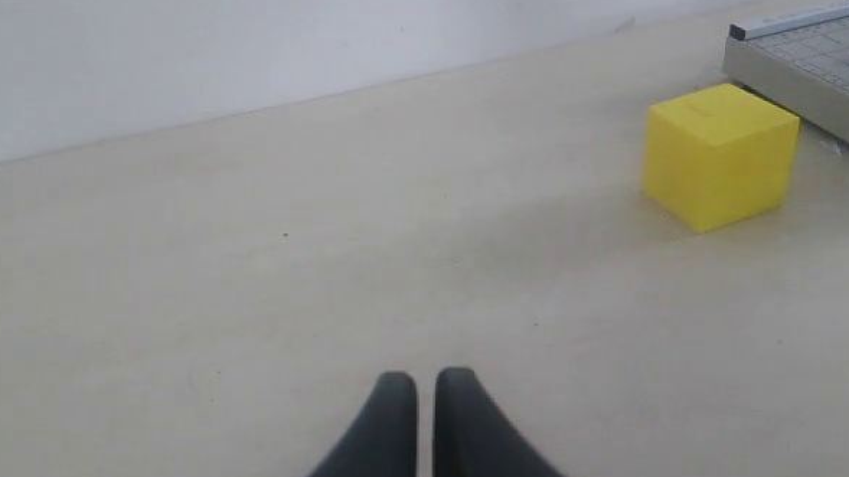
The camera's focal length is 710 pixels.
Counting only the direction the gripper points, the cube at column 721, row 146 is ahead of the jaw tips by 0.293 m.
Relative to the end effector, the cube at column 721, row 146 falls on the right.
